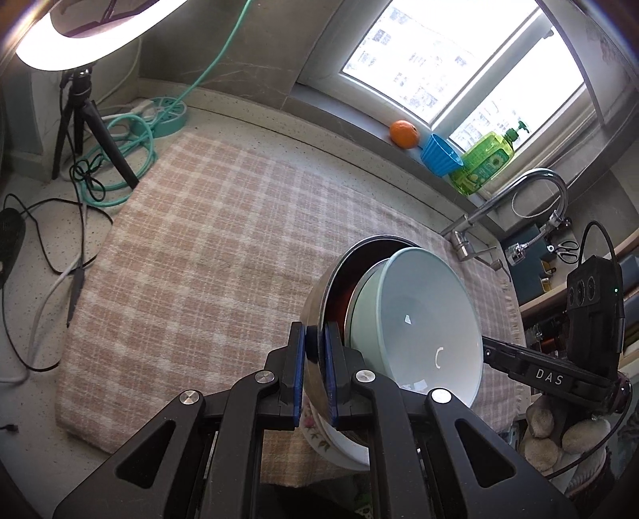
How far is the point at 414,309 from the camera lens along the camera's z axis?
14.6 cm

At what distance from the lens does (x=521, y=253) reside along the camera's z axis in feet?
1.495

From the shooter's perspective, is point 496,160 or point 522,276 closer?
point 496,160

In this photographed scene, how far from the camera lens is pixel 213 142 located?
329 mm

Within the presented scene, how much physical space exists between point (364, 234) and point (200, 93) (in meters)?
0.440

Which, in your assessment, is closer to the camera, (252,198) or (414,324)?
(414,324)

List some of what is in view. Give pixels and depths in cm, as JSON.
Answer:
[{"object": "teal power strip", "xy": [168, 116], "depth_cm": 32.3}, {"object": "checked cloth", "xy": [224, 256], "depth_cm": 26.0}, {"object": "soap bottle", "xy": [487, 164], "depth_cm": 48.5}, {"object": "pale green bowl", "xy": [423, 319], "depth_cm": 14.8}, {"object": "outer steel bowl", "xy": [320, 304], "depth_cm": 12.1}]

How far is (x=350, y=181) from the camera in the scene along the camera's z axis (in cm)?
49.2

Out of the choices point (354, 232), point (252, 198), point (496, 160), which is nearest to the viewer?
point (252, 198)

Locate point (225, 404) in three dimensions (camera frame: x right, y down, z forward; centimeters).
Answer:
(-3.0, 4.6, 6.9)

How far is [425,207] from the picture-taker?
0.598m

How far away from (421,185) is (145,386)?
661 millimetres

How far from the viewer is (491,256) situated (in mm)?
697

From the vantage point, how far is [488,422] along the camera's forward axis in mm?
328

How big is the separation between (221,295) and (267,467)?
186 mm

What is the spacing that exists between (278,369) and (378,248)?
3.96 inches

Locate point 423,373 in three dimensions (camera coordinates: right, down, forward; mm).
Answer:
(69, 68, 134)

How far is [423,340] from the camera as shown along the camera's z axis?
144 millimetres
